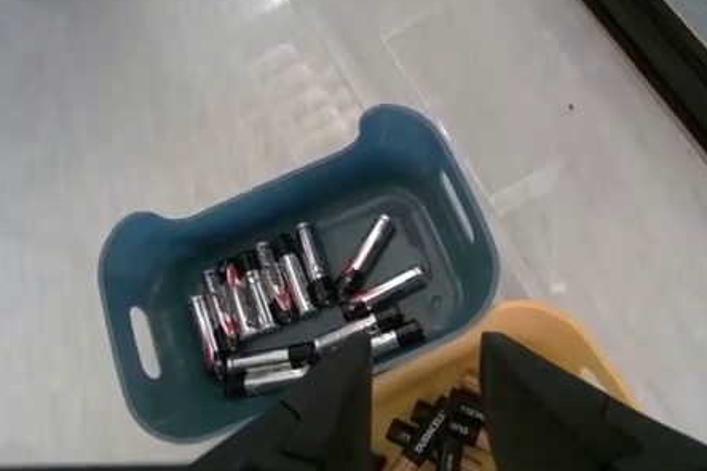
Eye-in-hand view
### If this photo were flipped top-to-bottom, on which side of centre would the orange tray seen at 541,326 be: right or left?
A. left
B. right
B

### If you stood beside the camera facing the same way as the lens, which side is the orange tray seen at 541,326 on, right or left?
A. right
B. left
A

